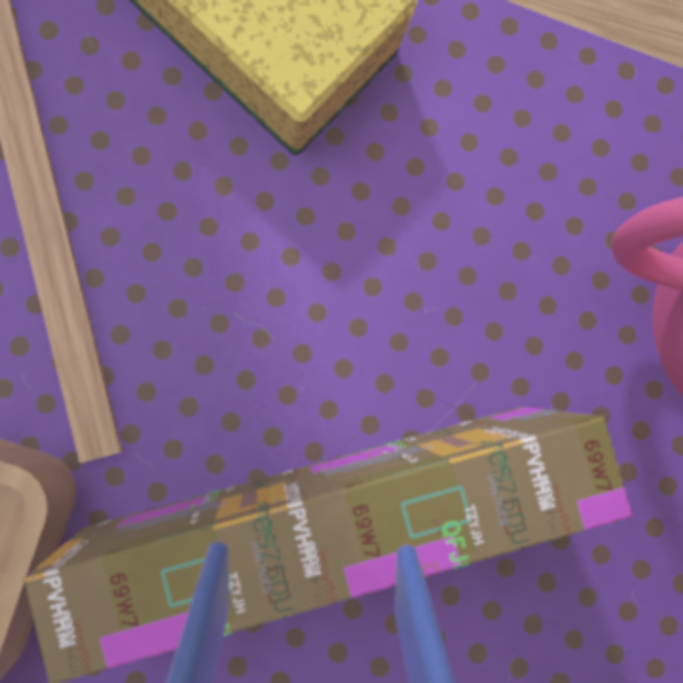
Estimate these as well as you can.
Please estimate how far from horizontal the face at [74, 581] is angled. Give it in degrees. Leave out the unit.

0

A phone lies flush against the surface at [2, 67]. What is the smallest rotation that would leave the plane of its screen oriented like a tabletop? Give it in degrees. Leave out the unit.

0

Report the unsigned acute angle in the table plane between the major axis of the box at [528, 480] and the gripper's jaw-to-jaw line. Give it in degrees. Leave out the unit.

16

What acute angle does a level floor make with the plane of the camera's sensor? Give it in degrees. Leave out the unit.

7

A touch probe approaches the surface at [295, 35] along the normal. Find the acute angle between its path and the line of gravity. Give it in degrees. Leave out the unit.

0

